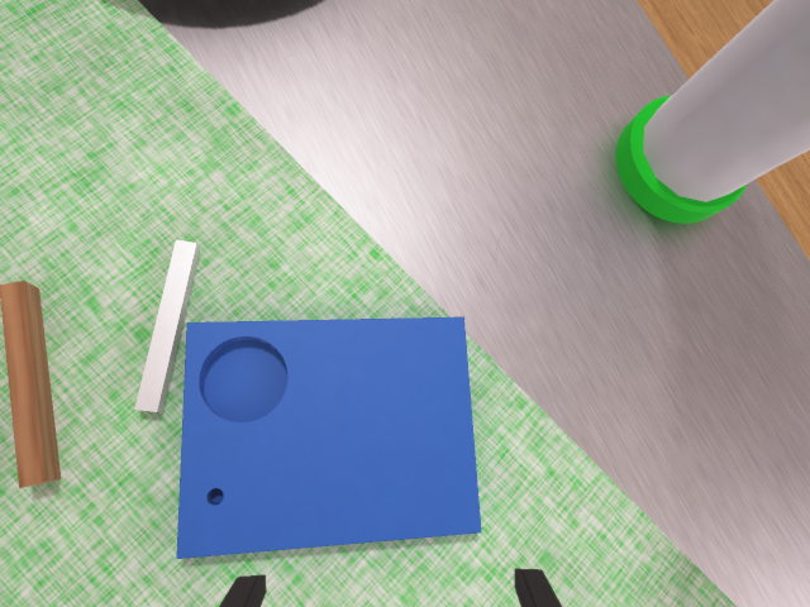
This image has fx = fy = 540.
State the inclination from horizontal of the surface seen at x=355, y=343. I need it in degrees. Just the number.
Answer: 0
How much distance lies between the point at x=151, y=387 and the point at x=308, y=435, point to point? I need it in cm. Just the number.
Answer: 8.8
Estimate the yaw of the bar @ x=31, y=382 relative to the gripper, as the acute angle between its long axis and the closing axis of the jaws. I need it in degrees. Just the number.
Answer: 77
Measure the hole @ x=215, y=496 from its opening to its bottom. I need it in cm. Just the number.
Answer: 1.0
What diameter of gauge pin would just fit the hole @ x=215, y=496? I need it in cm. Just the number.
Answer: 0.8
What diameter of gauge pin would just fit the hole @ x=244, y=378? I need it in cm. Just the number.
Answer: 4.7
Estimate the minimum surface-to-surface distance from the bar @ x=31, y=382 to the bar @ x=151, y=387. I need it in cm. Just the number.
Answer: 4.3
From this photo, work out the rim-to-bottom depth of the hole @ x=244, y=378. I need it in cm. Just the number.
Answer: 1.1
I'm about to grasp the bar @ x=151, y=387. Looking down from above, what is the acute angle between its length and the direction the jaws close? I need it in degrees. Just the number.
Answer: 82
